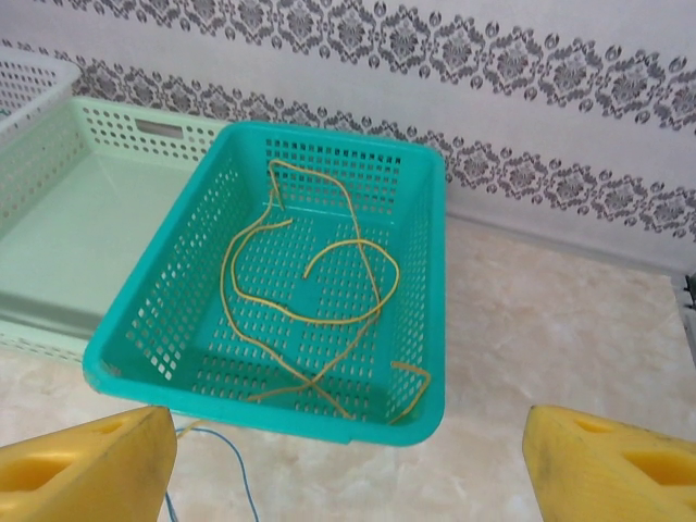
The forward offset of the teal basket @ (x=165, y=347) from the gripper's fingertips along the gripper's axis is 24.6 cm.
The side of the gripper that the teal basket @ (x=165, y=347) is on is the left.
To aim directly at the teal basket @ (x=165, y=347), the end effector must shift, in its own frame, down.
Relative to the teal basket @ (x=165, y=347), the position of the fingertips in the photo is lower.
